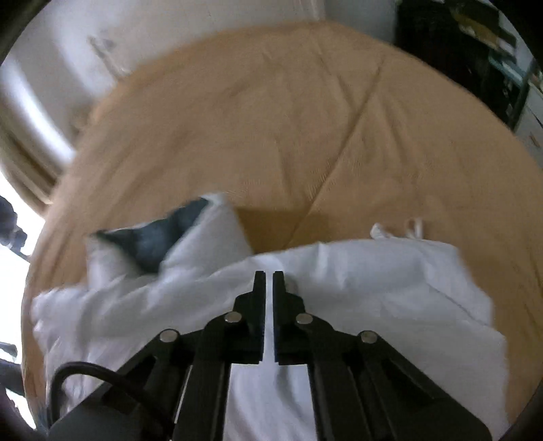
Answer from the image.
Tell me whether the spot at x=385, y=281 is closer to the camera than the spot at x=177, y=187. Answer in JSON.
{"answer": true}
Is the spot at x=299, y=169 or is the spot at x=117, y=114 the farther one from the camera? Answer in JSON.
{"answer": "spot at x=117, y=114"}
Give the depth of the spot at x=213, y=112 relative to the camera. (Unit: millimetres) Answer in JSON.
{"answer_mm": 314}
In three-dimensional space, how far apart are the spot at x=385, y=281 and the spot at x=117, y=114, in millimetres? Answer in JSON.
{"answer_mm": 858}
Could you work out the distance between the spot at x=175, y=98 and the spot at x=213, y=112, in millimetres? Answer in JSON.
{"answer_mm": 202}
